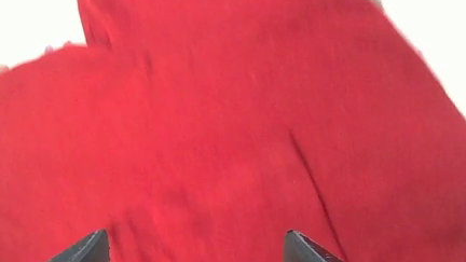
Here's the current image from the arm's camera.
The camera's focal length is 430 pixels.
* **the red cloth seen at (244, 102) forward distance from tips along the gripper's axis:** 15.7 cm
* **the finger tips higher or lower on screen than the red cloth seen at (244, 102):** Lower
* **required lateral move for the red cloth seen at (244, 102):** Right
